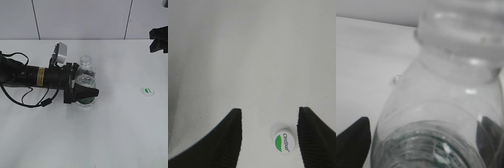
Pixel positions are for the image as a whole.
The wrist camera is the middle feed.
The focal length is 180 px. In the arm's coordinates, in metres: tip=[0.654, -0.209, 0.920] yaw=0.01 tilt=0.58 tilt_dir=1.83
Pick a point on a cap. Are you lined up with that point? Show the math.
Cap: pixel (284, 142)
Spot straight below the gripper: (284, 113)
Gap right in the picture ≈ 0.000 m
Gap up in the picture ≈ -0.039 m
Picture right, in the arm's axes = (cos(yaw), sin(yaw)) = (cos(0.01), sin(0.01)) = (1.000, 0.010)
Picture up, in the arm's axes = (-sin(yaw), cos(yaw)) = (-0.010, 1.000)
Move = gap right · picture right + gap up · picture up = 0.000 · (1.000, 0.010) + (-0.039) · (-0.010, 1.000) = (0.000, -0.039) m
Goal = tip + move = (0.654, -0.209) + (0.000, -0.039) = (0.654, -0.248) m
Length of the move = √(0.000² + (-0.039)²) = 0.039 m
Lined up (within 0.02 m)? 0.039 ≥ 0.02, so no
